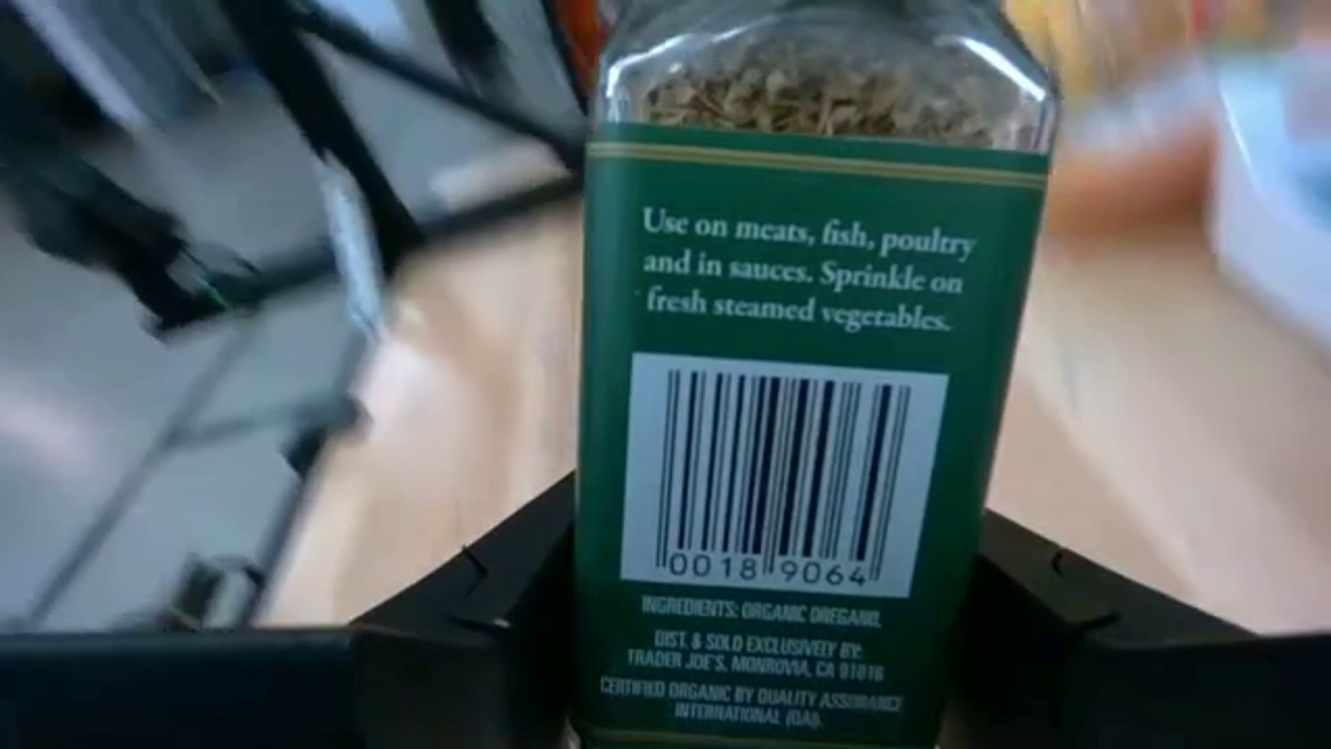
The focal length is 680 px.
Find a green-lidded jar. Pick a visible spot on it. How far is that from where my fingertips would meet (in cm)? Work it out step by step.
Where the fingertips would meet: at (734, 492), depth: about 10.9 cm
Green-lidded jar: at (824, 136), depth: about 5.9 cm
Ahead = object depth - fingertip depth = 5.9 - 10.9 = -5.0 cm
Right of the fingertips: about 0.3 cm
Down from the fingertips: about -4.0 cm
Distance = sqrt(ahead^2 + right^2 + down^2) = sqrt((-5.0)^2 + 0.3^2 + (-4.0)^2) = 6.4 cm
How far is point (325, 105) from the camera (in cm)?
55.7
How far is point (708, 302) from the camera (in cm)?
6.3
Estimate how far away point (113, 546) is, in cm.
179.5
